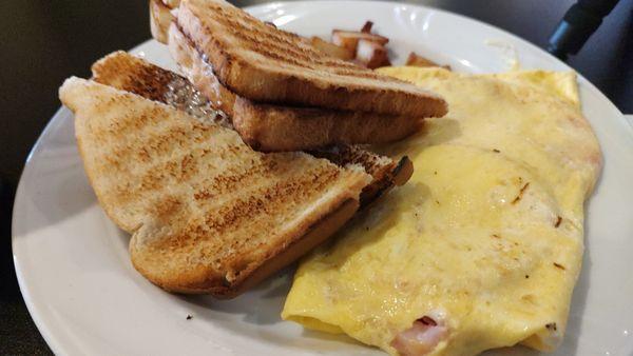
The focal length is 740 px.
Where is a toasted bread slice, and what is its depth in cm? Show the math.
Position in the image: (203, 107)
Edge pixels: (95, 63), (405, 180)
Size in the image = sqrt((405 - 95)^2 + (180 - 63)^2) = 331 px
True size ≈ 14.0 cm
Distance = focal length * true size / size in the image = 740 * 14.0 / 331 = 31.3 cm
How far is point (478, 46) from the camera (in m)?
0.370
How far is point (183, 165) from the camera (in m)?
0.284
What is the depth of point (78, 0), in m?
0.454
